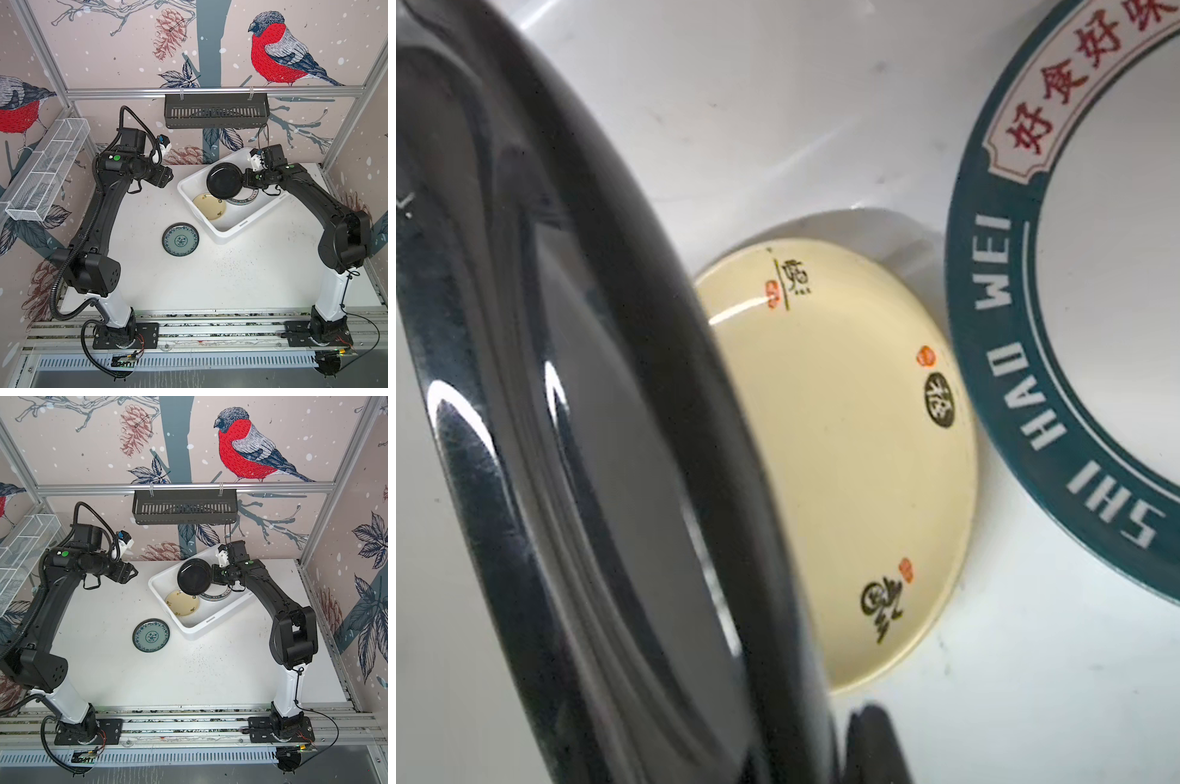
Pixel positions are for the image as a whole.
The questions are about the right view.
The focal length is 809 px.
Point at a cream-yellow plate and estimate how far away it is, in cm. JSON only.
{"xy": [848, 450], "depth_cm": 29.4}
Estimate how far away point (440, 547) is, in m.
0.266
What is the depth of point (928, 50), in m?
0.260
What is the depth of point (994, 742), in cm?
25.6
